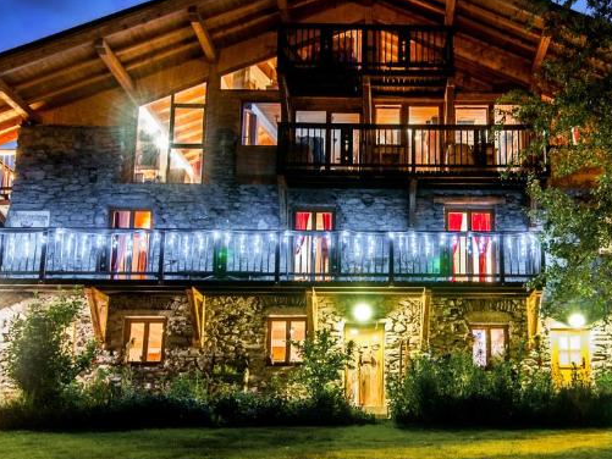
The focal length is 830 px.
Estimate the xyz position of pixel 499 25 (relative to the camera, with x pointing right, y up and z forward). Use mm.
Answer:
(4526, 4804, 19104)

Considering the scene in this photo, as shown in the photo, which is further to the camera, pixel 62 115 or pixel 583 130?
pixel 62 115

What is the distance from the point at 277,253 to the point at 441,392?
494cm

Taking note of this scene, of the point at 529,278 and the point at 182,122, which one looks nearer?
the point at 529,278

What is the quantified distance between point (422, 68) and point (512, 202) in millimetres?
3634

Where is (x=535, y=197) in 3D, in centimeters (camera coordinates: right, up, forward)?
(408, 58, 1444)

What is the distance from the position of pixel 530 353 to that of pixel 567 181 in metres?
4.04

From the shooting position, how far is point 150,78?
1969 centimetres

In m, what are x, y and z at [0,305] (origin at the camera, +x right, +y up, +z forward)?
(-6.21, -1.56, 17.67)

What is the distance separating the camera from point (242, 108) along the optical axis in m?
19.3

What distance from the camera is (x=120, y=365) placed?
1720 centimetres

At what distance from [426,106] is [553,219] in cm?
636

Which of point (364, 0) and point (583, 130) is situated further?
point (364, 0)

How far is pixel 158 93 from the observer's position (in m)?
19.5

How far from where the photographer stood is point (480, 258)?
55.0ft

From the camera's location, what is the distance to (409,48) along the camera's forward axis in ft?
61.9

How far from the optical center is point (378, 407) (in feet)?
54.5

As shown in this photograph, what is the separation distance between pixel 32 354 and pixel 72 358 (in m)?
0.82

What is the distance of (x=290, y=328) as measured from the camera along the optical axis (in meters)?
17.3

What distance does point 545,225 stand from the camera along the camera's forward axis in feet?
48.1

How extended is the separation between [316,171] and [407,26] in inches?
157
